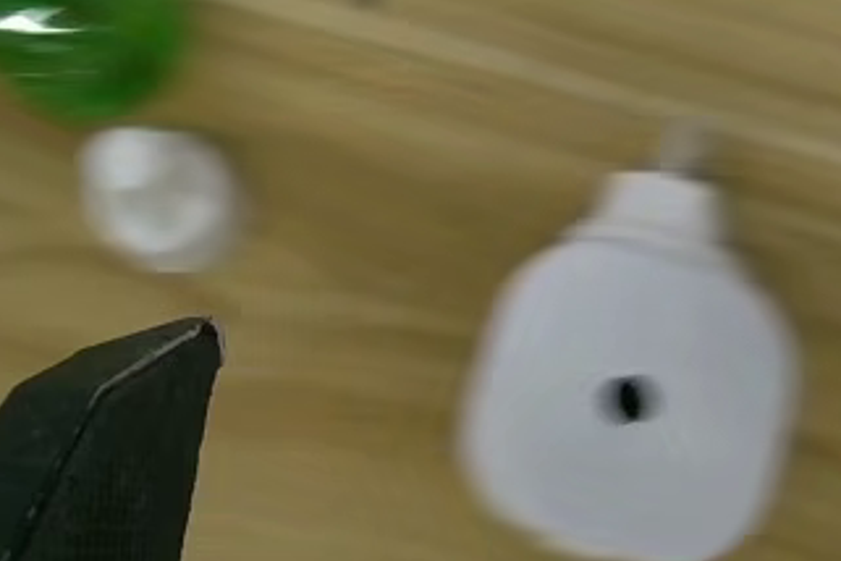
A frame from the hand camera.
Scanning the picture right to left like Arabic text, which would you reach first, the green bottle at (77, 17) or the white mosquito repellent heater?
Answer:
The white mosquito repellent heater
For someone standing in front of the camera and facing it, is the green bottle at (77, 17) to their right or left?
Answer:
Right
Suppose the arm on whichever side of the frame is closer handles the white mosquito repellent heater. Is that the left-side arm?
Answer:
No
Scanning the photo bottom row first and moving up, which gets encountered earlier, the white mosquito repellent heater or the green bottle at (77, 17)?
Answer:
The white mosquito repellent heater
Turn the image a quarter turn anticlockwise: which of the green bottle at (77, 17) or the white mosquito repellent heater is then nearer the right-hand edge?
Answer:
The white mosquito repellent heater
